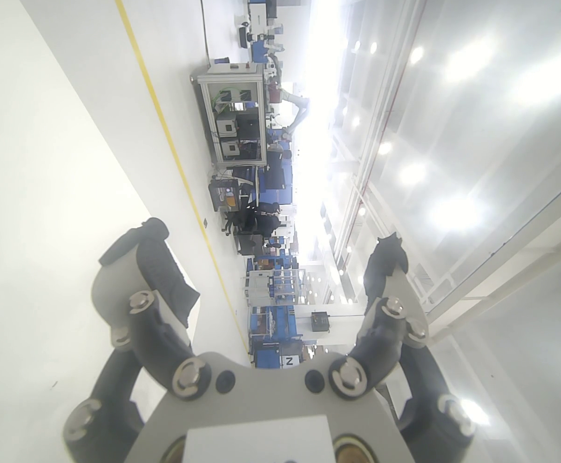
Answer this for the image: pixel 42,441 closer to the camera than pixel 327,272? Write 1 for yes and 0 for no.
1
From the camera, how far is pixel 486,197 (meters)?
I'd estimate 3.30m.
How far is pixel 425,175 from where the picture was taken (meters)?
Maybe 4.36m.
